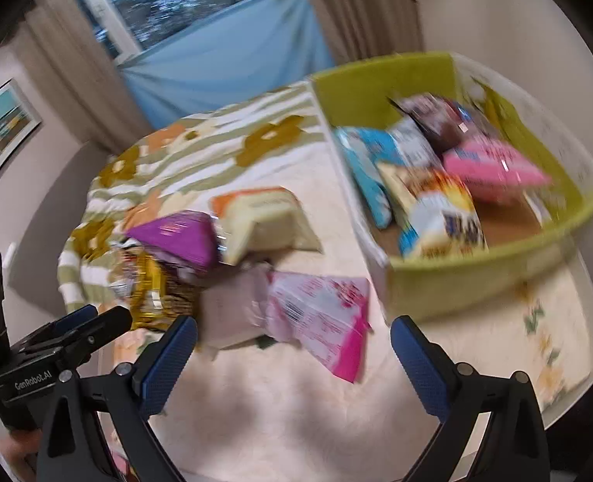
1. distance camera the surface at column 386, row 356
Answer in a sentence.
I'd say 17.9 centimetres.
2. Along the viewing direction, how far away is the surface at column 287, row 241? Tell me briefly.
26.2 centimetres from the camera.
3. What is the distance between the camera and the surface at column 244, row 71? Tell me briefly.
About 110.2 centimetres from the camera.
4. The surface at column 99, row 216 is how far from the camera? Tell me briefly.
Roughly 79.3 centimetres from the viewpoint.
5. Checking: how far is the surface at column 197, row 213 from my camera right now? Tell me briefly.
Approximately 25.3 centimetres.
6. Estimate depth: the surface at column 90, row 274. Answer in a sentence.
It's roughly 65.2 centimetres from the lens.
7. distance from camera to the surface at column 310, row 334? Tell me briefly.
17.3 centimetres.
